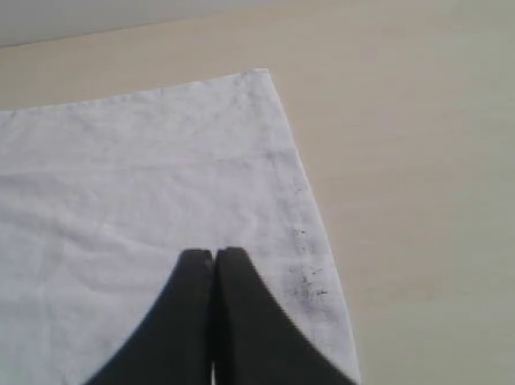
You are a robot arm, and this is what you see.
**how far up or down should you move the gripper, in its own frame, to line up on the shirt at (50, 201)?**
4.8 in down.

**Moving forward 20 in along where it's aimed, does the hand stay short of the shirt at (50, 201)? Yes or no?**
No.

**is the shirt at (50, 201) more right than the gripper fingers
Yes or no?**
No.

